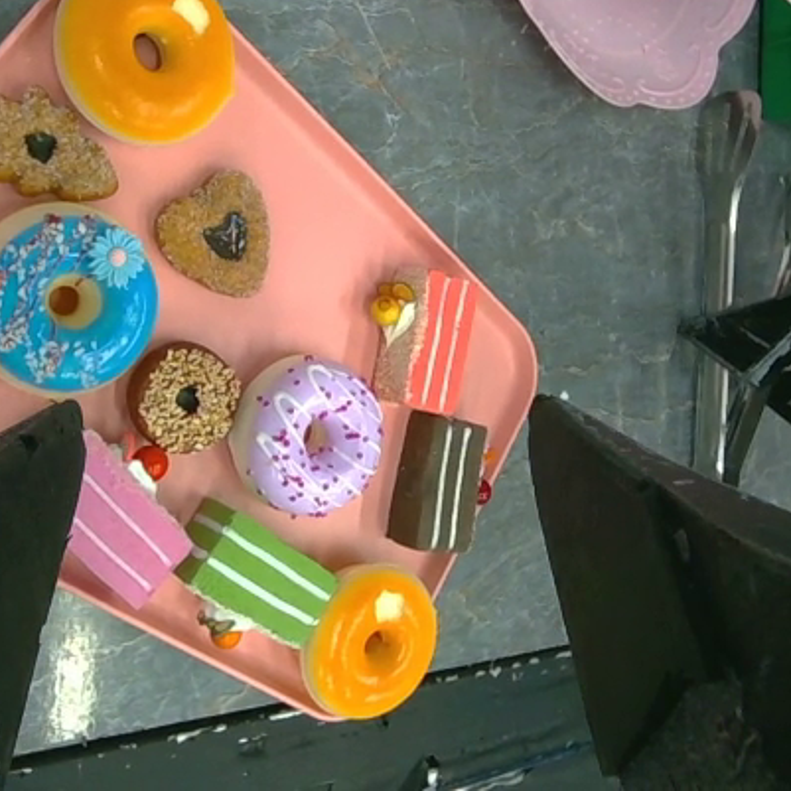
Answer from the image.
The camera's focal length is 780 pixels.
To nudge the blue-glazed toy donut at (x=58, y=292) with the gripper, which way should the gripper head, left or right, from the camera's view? Left.
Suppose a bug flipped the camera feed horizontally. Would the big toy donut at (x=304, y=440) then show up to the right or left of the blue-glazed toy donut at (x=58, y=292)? Left.
